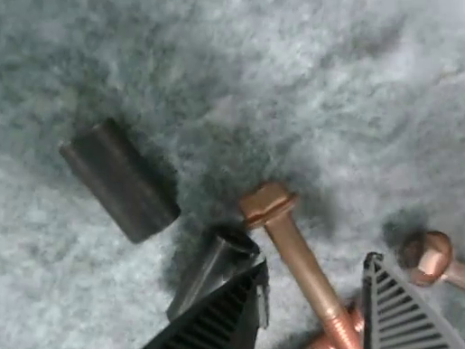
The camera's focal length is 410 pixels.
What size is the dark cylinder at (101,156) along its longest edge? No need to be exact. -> My estimate is 0.03 m.
